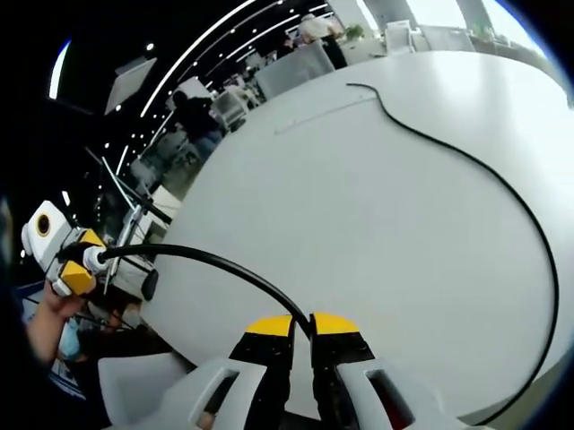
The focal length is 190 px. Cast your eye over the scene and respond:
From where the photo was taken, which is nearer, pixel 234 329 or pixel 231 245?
pixel 234 329

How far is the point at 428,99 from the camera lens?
26.2 centimetres

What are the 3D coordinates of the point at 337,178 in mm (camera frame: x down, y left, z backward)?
(-65, -62, -270)

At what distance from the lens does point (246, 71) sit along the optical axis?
10.581ft

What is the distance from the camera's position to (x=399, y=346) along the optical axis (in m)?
0.116

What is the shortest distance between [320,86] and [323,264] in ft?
2.489

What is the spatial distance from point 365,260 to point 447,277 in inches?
3.43

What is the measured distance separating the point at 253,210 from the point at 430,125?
35.1 cm

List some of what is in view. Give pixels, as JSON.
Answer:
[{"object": "gland", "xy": [91, 258]}, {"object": "cable", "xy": [211, 262]}]

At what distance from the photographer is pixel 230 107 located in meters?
2.407

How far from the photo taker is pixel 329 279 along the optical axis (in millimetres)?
190

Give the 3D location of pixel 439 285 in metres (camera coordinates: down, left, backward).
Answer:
(0.055, -0.127, -0.125)

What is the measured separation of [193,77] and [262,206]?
20.285ft

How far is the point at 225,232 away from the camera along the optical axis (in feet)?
1.146

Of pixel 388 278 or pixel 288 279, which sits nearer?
pixel 388 278

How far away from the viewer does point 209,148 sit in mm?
2605

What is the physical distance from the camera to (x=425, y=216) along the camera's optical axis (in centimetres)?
16.7
